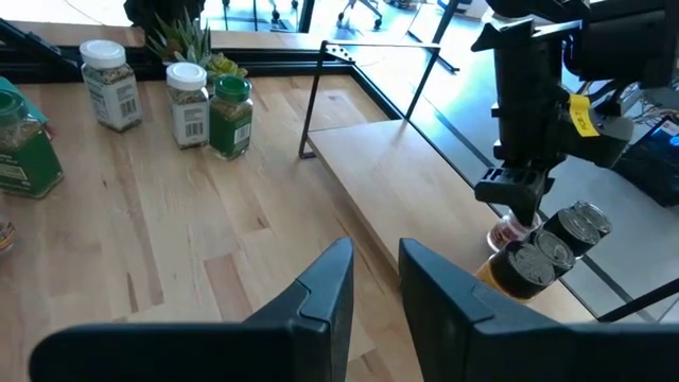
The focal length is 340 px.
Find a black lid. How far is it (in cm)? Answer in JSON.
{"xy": [522, 270], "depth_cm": 27.6}
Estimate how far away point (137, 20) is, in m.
0.51
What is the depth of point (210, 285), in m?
0.36
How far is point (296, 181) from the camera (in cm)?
49.3
